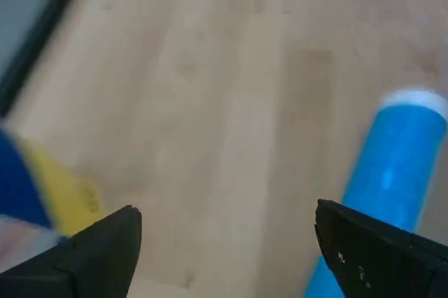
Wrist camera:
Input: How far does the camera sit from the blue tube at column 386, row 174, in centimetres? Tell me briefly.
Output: Roughly 18.3 cm from the viewpoint.
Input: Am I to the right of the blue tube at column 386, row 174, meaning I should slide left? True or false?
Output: false
